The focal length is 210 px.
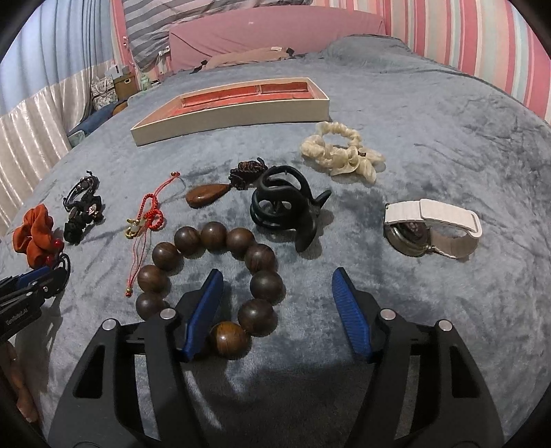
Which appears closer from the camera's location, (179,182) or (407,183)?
(407,183)

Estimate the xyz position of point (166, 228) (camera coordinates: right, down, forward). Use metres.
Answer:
(-0.088, 0.008, 0.157)

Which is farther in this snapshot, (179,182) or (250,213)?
(179,182)

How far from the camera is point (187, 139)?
10.95 inches

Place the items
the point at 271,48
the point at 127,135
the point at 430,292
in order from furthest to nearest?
1. the point at 271,48
2. the point at 127,135
3. the point at 430,292

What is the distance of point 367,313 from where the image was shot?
0.234ft

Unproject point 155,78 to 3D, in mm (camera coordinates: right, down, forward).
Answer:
(-1237, -1448, 1572)

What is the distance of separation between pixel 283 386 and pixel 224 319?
0.166ft

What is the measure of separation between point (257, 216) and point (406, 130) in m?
0.274

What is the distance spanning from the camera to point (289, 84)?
0.440 meters

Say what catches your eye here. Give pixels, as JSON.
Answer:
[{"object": "red cord charm", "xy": [152, 213]}]

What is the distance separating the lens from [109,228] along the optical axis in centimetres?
16.3

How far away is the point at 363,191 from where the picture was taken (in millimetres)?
174

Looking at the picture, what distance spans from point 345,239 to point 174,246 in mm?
119

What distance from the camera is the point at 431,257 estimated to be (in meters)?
0.126

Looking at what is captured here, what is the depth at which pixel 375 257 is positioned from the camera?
0.433ft

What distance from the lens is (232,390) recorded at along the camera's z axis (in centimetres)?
7.8

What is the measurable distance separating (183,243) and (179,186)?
8.4 cm
